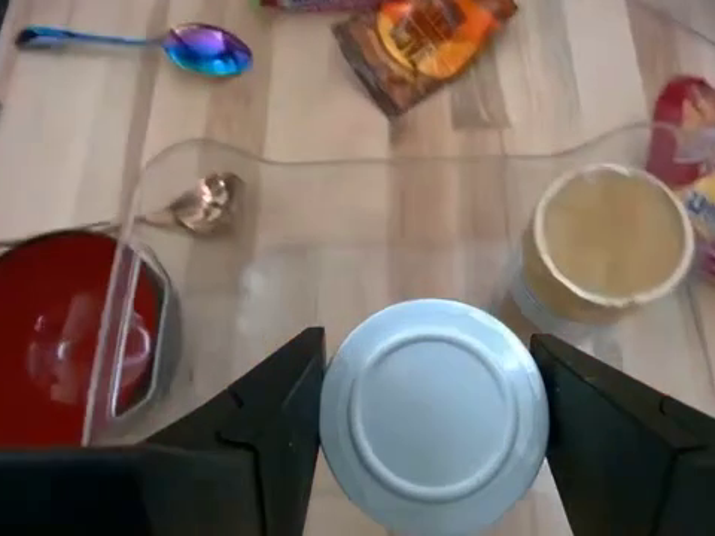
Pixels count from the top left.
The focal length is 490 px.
In this wrist camera shot, should the spoon at (203, 49) be moved to the right or to the left to line up with the gripper? Answer: right
which way does the spoon at (203, 49) need to move to get to the white cap at (435, 416)? left or right? Answer: right
The direction from the spoon at (203, 49) to the white cap at (435, 416) in the image: down or up? Answer: down
Determine whether a 680 millimeters forward translation of the gripper moves the fingertips beyond the point level with the spoon at (203, 49). Answer: yes
